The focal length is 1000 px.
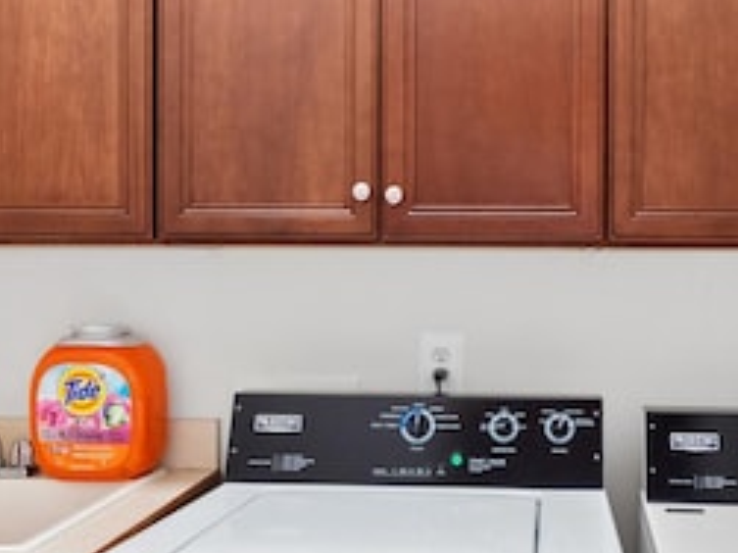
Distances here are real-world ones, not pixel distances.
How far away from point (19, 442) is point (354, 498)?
2.43 feet

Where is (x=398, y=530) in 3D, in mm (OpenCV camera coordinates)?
(52, 400, 1582)

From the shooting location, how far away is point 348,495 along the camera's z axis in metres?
1.85

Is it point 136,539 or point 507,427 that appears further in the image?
point 507,427

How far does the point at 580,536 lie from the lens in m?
1.51

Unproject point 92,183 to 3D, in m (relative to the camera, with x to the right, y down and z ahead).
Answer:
(-0.47, -0.16, 1.82)

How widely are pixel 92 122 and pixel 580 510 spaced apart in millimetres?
1085

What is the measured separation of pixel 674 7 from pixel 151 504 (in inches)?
49.1

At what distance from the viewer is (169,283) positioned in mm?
2132

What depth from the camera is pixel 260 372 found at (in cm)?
210

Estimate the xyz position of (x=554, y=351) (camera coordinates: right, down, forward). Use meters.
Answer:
(0.38, 0.15, 2.01)

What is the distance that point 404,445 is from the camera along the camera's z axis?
1906 mm

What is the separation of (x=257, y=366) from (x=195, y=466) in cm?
24

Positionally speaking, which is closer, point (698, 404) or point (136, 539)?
point (136, 539)

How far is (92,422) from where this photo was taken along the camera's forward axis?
6.59ft

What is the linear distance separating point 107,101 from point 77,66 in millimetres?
80

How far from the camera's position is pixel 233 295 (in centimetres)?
211

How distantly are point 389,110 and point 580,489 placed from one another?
78 centimetres

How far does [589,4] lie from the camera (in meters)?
1.67

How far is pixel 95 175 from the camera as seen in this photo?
1.82 meters
